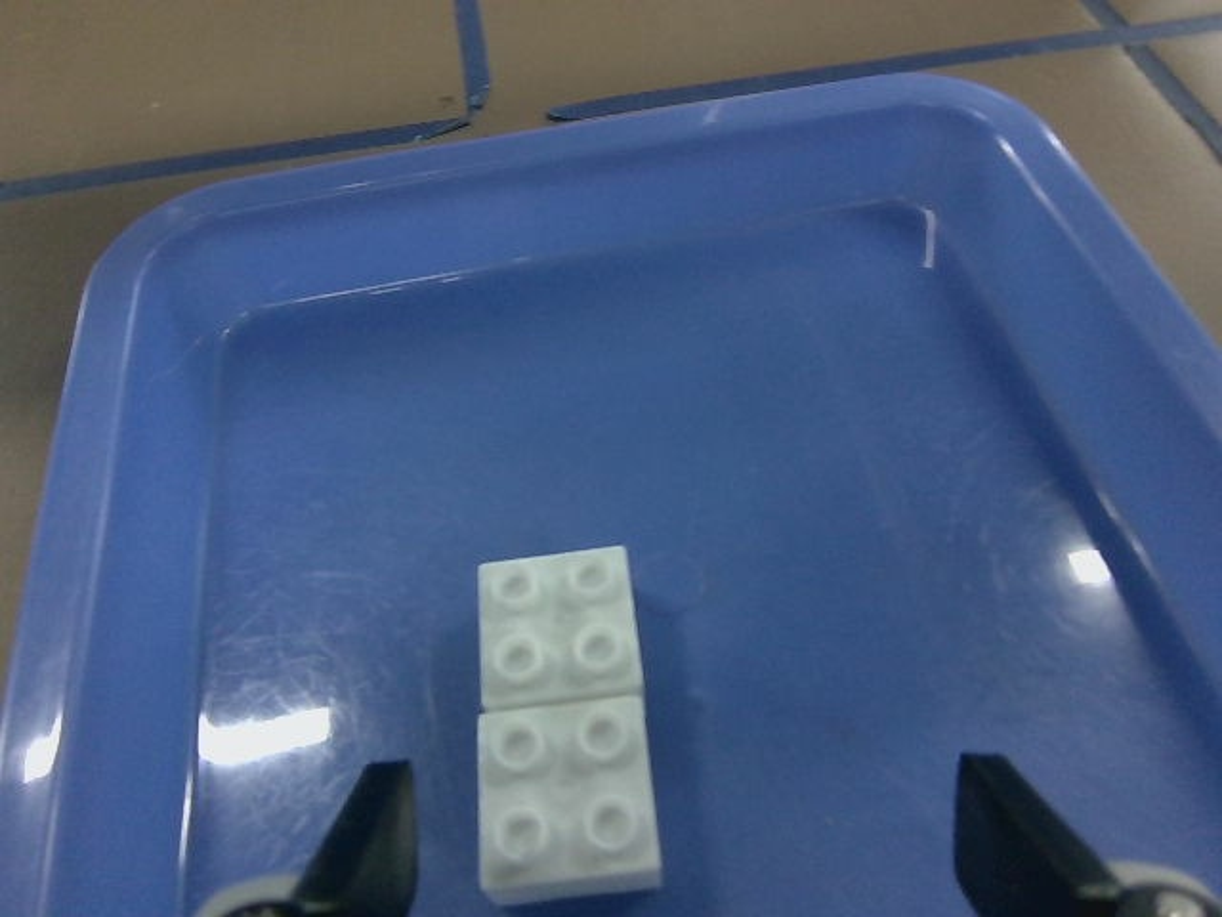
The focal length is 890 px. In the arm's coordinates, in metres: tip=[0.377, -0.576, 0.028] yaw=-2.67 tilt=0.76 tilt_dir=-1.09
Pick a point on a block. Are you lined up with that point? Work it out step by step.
Block: at (566, 784)
Where the gripper would land if lowered straight down: (676, 817)
Offset right in the picture ≈ -0.021 m
Offset up in the picture ≈ 0.002 m
Picture right, in the arm's axes = (cos(yaw), sin(yaw)) = (cos(-2.67), sin(-2.67)) = (-0.891, -0.454)
Picture up, in the arm's axes = (-sin(yaw), cos(yaw)) = (0.454, -0.891)
Move = offset right × picture right + offset up × picture up = -0.021 × (-0.891, -0.454) + 0.002 × (0.454, -0.891) = (0.020, 0.008) m
Goal = tip + move = (0.377, -0.576) + (0.020, 0.008) = (0.397, -0.568) m
Length of the move = √(0.020² + 0.008²) = 0.022 m
Lined up (within 0.02 m)? 0.022 ≥ 0.02, so no
